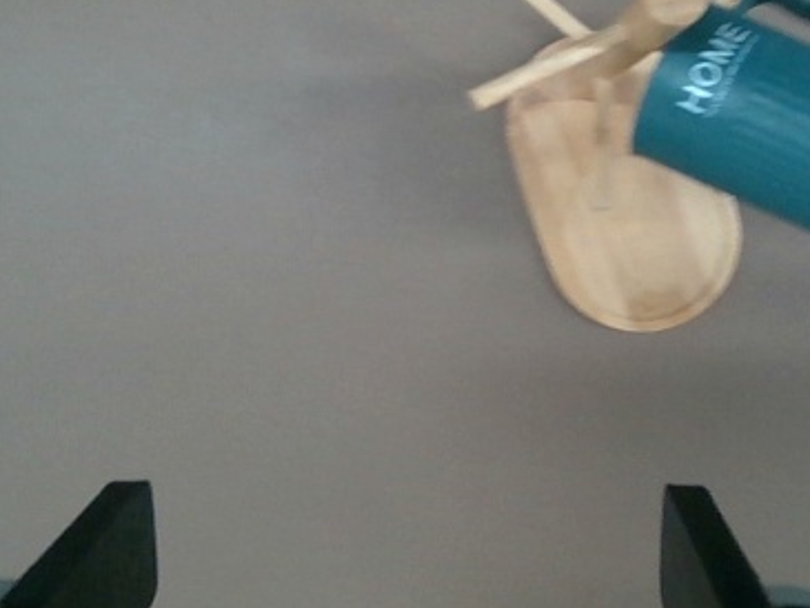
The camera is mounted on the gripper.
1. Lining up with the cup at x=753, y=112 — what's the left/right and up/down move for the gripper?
13.6cm to the right and 8.7cm up should do it.
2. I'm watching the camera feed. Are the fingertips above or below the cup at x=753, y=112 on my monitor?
The fingertips appear below the cup at x=753, y=112 in the photo.
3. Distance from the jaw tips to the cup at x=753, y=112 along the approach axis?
Approximately 21.5cm.
